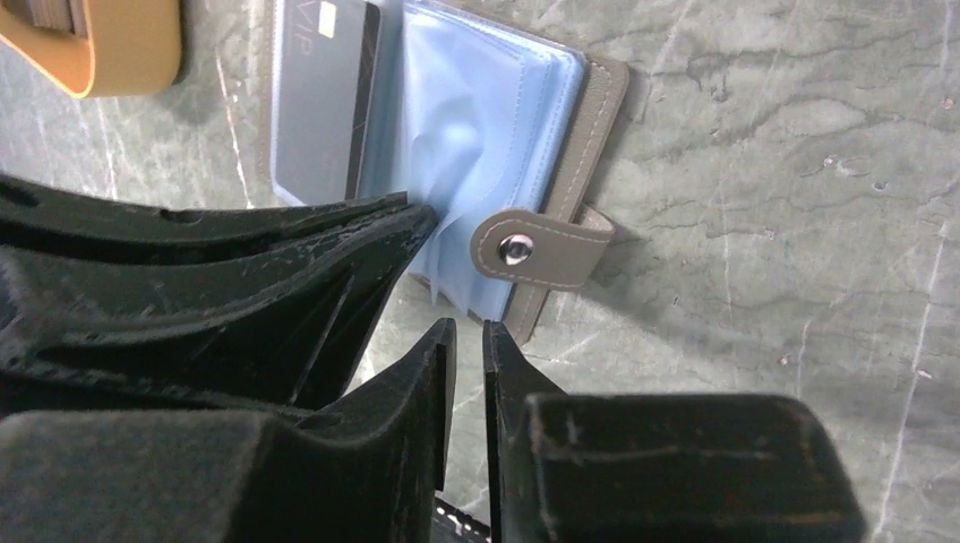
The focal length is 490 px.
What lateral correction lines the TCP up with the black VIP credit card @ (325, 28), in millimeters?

left 55

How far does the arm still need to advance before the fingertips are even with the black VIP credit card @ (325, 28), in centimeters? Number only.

10.0

